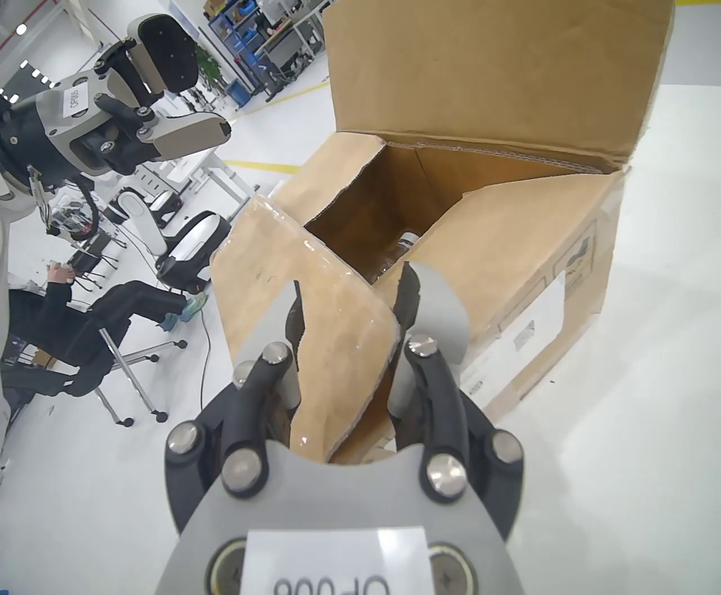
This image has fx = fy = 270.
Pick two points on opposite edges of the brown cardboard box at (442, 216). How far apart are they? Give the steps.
Physical size ≈ 30.4 cm
Endpoints: (291, 179), (611, 259)
Apparent size = √((611 − 291)² + (259 − 179)²) = 330 px
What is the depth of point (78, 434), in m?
2.10
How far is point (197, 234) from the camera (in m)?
1.98
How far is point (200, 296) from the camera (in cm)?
201.5
